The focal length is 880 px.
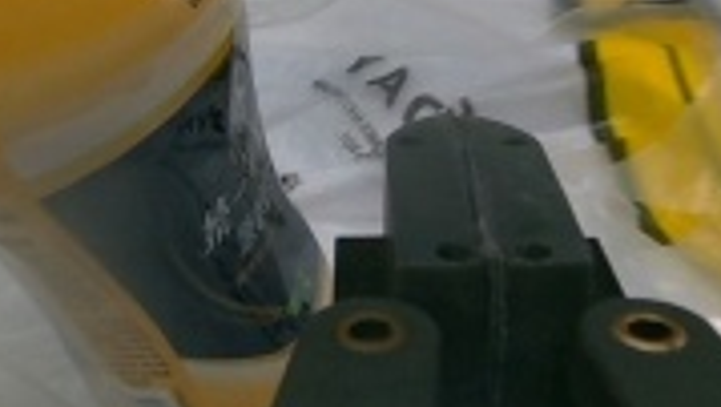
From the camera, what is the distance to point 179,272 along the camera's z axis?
0.146 m

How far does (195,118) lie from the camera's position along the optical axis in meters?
0.124

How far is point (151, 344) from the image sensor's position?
0.526 feet

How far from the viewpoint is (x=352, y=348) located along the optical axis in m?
0.070

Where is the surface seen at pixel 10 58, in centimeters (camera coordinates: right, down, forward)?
(-4.2, -1.7, 10.4)

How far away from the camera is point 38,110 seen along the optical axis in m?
0.108

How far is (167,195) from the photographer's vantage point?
0.428 ft

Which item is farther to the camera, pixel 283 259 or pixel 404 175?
pixel 283 259

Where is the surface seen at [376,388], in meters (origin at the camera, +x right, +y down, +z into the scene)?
(0.001, 0.013, 0.065)

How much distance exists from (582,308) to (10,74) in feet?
0.233

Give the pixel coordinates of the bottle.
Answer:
(26, 58)

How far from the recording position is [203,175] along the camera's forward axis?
5.29 inches

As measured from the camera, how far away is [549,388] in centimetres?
8.0

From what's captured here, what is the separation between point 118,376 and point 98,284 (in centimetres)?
3.8
